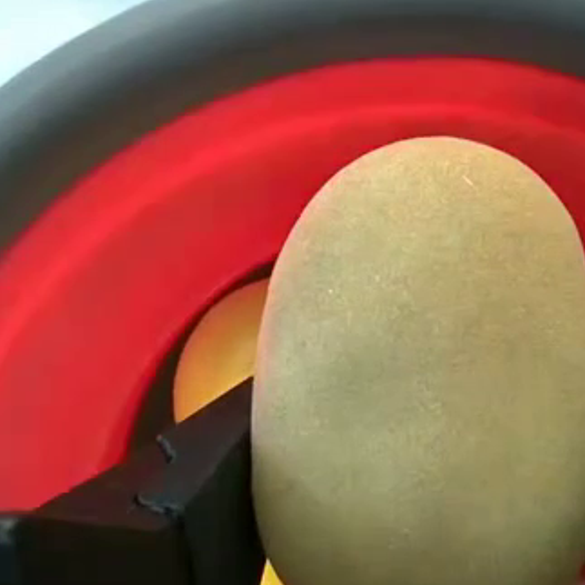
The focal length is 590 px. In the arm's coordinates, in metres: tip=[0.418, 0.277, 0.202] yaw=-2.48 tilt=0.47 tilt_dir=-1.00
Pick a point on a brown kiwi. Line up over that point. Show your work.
Brown kiwi: at (413, 335)
Going straight down, the gripper lands at: (416, 405)
Gap right in the image ~ -0.006 m
Gap up in the image ~ 0.010 m
Image right, in the arm's axes = (cos(yaw), sin(yaw)) = (cos(-2.48), sin(-2.48)) = (-0.789, -0.614)
Image up, in the arm's axes = (-sin(yaw), cos(yaw)) = (0.614, -0.789)
Move = gap right * image right + gap up * image up = -0.006 * (-0.789, -0.614) + 0.010 * (0.614, -0.789) = (0.011, -0.004) m
Target = tip + move = (0.418, 0.277) + (0.011, -0.004) = (0.429, 0.273) m
Distance to move = sqrt(0.011**2 + (-0.004)**2) = 0.012 m
Lined up already (within 0.02 m)? 0.012 < 0.02, so yes
